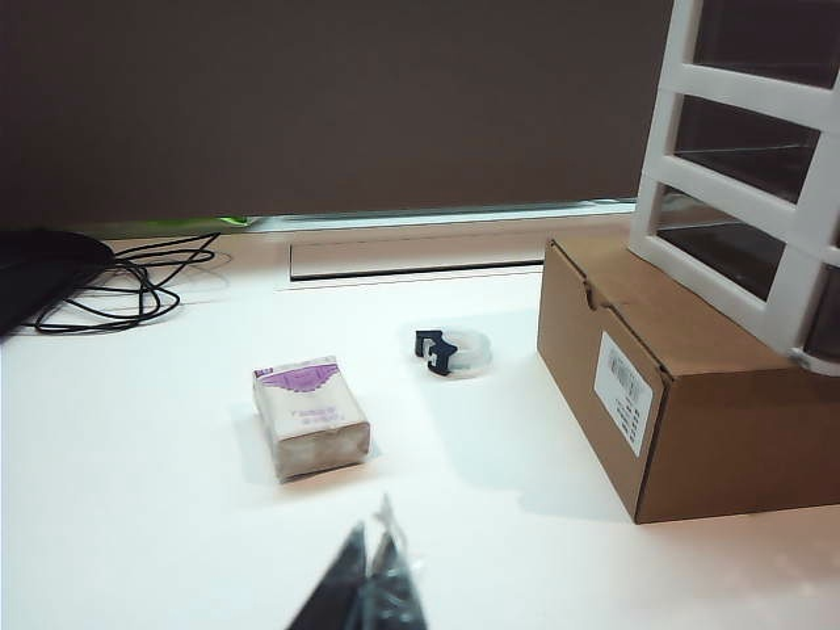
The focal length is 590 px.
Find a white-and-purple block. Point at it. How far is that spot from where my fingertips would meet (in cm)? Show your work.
Where the fingertips would meet: pixel (372, 555), depth ≈ 9.5 cm
White-and-purple block: pixel (311, 415), depth ≈ 32.6 cm
Ahead = object depth - fingertip depth = 32.6 - 9.5 = 23.1 cm
Right of the fingertips ≈ -5.6 cm
Down from the fingertips ≈ 1.6 cm
Distance = √(ahead² + right² + down²) = √(23.1² + (-5.6)² + 1.6²) = 23.8 cm
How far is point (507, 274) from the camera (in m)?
0.569
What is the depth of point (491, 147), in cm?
66.6
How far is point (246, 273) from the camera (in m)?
0.562
